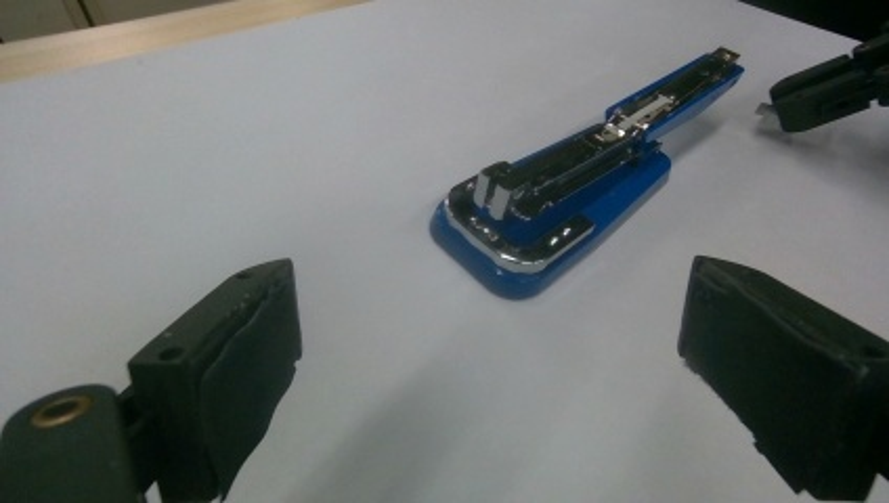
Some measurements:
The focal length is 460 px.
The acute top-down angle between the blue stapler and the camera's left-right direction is 41°.
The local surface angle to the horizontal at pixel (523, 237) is 10°.
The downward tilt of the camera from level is 48°.
